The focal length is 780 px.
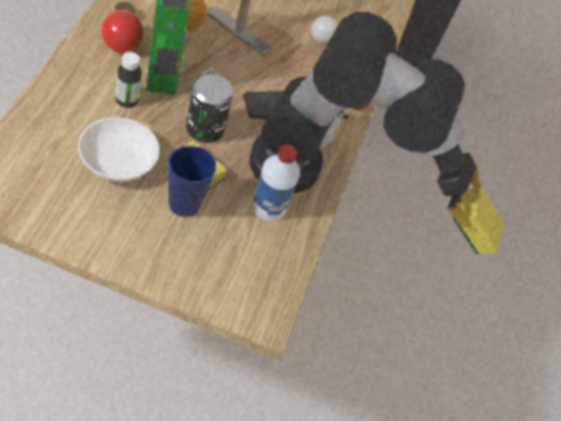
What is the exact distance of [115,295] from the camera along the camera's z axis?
2036 mm

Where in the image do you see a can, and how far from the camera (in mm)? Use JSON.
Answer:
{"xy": [208, 108], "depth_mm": 1386}

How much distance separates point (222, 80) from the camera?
1.411m

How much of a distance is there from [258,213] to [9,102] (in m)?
1.298

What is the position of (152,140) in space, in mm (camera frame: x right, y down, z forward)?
(-230, -126, 1398)

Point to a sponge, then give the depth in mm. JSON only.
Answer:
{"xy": [480, 222], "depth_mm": 1343}

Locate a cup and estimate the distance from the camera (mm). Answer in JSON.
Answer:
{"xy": [188, 168], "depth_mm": 1337}

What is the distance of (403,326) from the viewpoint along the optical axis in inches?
85.90

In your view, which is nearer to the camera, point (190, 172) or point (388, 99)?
point (388, 99)

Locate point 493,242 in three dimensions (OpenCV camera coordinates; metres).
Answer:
(0.361, 0.055, 1.377)

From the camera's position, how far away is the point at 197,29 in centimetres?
164.6

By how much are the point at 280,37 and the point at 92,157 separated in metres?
0.531

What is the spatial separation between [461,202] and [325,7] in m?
0.636

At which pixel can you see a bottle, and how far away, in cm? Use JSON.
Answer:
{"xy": [129, 82], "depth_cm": 141.8}

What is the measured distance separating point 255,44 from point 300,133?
39.6 centimetres

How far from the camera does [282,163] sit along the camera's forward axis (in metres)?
1.293

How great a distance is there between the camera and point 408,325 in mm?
2189

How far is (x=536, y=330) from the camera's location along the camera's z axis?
7.470ft

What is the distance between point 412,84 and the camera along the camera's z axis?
122.9 cm
